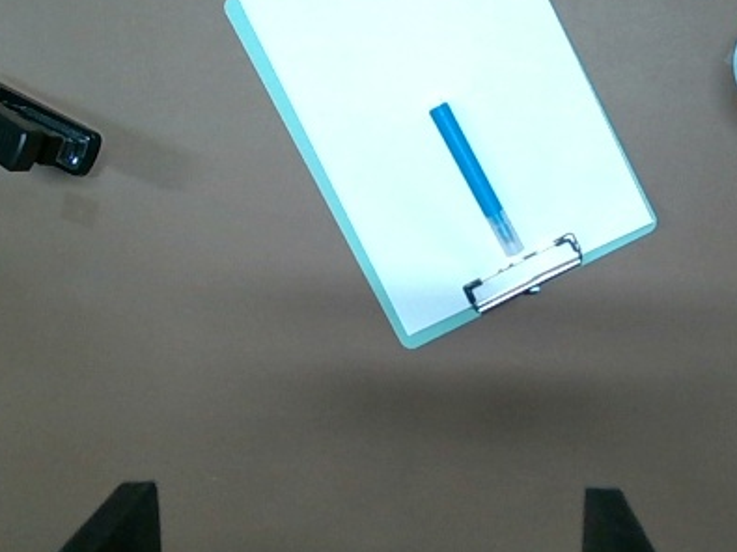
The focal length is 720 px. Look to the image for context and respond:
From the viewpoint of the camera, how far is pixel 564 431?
57.2 centimetres

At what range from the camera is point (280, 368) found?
0.598 meters

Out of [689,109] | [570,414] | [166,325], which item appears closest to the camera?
[689,109]

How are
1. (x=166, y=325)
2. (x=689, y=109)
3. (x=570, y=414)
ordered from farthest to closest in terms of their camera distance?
(x=166, y=325)
(x=570, y=414)
(x=689, y=109)

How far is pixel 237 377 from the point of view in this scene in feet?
1.983

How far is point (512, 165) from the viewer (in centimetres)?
54.3

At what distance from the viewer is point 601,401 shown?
564 mm

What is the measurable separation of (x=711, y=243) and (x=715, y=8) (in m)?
0.175

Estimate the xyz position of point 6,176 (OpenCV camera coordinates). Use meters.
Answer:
(-0.293, -0.082, 0.605)

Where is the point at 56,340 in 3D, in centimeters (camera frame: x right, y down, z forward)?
(-25.7, 5.3, 62.2)

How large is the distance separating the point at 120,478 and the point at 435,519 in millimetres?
268

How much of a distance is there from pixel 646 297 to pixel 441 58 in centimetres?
24.2

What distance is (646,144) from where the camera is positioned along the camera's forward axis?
0.527 metres

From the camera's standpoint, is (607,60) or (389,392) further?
(389,392)

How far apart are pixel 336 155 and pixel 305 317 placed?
132 millimetres

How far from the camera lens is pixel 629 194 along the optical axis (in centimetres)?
53.3

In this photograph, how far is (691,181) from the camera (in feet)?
1.726

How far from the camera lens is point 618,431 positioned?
566mm

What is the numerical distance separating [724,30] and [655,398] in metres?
0.285

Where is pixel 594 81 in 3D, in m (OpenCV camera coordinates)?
(0.170, -0.147, 0.525)

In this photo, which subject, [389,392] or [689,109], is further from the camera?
[389,392]

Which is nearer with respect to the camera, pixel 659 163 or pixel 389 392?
pixel 659 163

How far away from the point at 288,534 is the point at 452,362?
204 millimetres
